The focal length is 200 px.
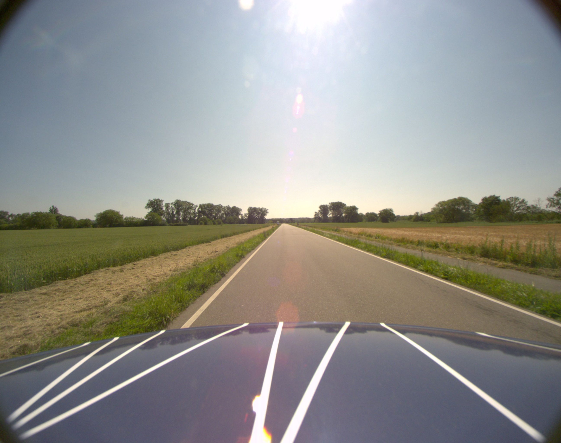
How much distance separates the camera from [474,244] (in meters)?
11.8

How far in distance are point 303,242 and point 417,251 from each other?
24.4ft

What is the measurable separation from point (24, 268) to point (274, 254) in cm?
956

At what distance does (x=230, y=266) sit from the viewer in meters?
6.99

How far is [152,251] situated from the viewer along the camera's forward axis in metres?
12.7

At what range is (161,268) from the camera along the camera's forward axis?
31.0 ft

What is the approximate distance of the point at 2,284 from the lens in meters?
6.00

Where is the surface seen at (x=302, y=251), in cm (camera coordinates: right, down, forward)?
(114, 153, 1071)

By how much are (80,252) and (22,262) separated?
3.56 meters

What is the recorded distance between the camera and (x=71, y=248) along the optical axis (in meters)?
16.1

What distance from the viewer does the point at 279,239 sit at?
18141 mm

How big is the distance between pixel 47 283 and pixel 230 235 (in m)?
23.1

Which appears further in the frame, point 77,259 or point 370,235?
point 370,235

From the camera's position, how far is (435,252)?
1076cm

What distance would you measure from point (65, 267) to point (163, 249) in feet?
19.7

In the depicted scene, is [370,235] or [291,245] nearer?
[291,245]

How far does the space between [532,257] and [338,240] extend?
10.4m

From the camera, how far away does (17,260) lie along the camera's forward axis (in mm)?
9724

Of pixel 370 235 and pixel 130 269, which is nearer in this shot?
pixel 130 269

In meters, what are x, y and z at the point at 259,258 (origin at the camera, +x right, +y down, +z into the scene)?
(-1.00, 1.61, 9.06)

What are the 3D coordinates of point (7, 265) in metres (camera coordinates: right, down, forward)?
(-11.86, 1.82, 8.54)

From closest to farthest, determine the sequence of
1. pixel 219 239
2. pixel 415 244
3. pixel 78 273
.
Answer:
1. pixel 78 273
2. pixel 415 244
3. pixel 219 239

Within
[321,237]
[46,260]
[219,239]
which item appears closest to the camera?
[46,260]
